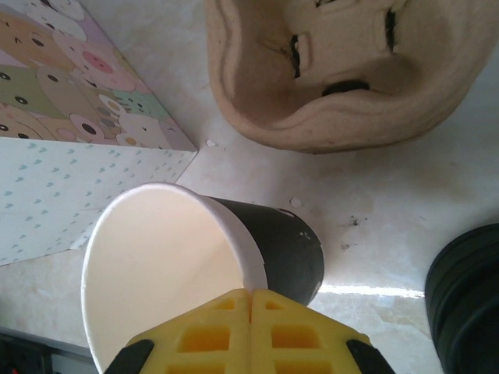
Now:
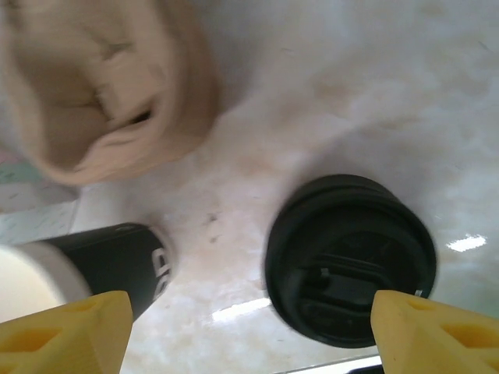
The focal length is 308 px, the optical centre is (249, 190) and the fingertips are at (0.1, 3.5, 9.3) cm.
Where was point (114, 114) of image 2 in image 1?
[305, 71]
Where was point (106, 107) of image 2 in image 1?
[300, 60]
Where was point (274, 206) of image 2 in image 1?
[441, 235]
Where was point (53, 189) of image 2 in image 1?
[177, 133]
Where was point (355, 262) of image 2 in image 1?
out of view
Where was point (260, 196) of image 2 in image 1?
[427, 218]
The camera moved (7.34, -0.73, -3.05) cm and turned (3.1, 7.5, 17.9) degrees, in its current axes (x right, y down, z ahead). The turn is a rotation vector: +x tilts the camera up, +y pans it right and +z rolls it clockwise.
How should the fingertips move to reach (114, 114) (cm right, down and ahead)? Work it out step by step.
In image 1: (305, 71)
Lens distortion: small
Corrected for the turn = (305, 71) rotated by (-3.1, -7.5, -17.9) degrees = (229, 85)
Parallax in x = 229 − 114 = 115 px
Pixels from centre = 229 − 249 = -20 px
Depth = (focal length × move right − pixels from centre × move ahead) / parallax = (308 × 7.34 − (-20) × (-3.05)) / 115 = (2260.72 − 61) / 115 = 2199.72 / 115 = 19.1 cm
Right of the camera ≈ -8.5 cm
Down from the camera ≈ -4.8 cm
Offset = (right, down, depth) − fingertips = (-8.5, -4.8, 19.1) − (0.1, 3.5, 9.3) = (-8.6, -8.3, 9.8) cm
Between the fingers? no
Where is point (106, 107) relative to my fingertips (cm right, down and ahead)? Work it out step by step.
In image 1: (300, 60)
Lens distortion: small
Corrected for the turn = (300, 60) rotated by (-3.1, -7.5, -17.9) degrees = (221, 77)
Parallax in x = 221 − 106 = 115 px
Pixels from centre = 221 − 249 = -28 px
Depth = (focal length × move right − pixels from centre × move ahead) / parallax = (308 × 7.34 − (-28) × (-3.05)) / 115 = (2260.72 − 85.4) / 115 = 2175.32 / 115 = 18.9 cm
Right of the camera ≈ -8.9 cm
Down from the camera ≈ -5.2 cm
Offset = (right, down, depth) − fingertips = (-8.9, -5.2, 18.9) − (0.1, 3.5, 9.3) = (-9.0, -8.7, 9.6) cm
Between the fingers? no
